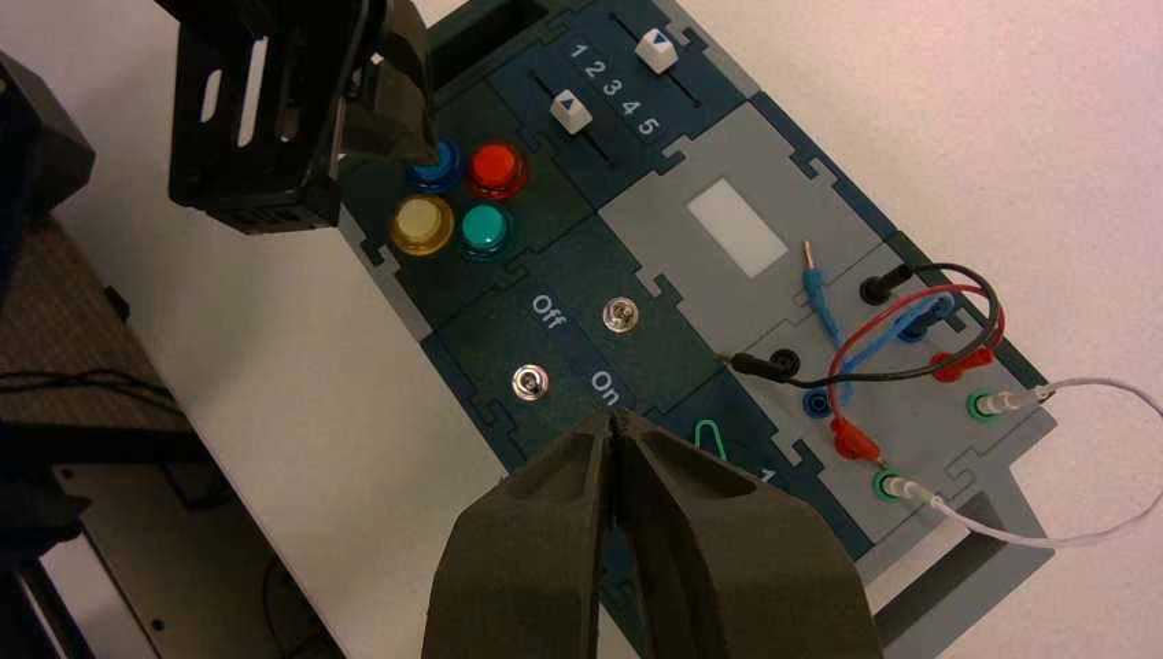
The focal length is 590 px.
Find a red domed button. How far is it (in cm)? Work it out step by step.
Location: (498, 175)
Edge pixels: (471, 171), (527, 171)
Apparent size = 527 − 471 = 56 px
Real size ≈ 2.8 cm
Distance from the camera = focal length × real size / apparent size = 590 × 2.8 / 56 = 29.5 cm
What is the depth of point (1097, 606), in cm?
30.7
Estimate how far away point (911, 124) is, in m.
0.375
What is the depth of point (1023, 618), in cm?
30.9
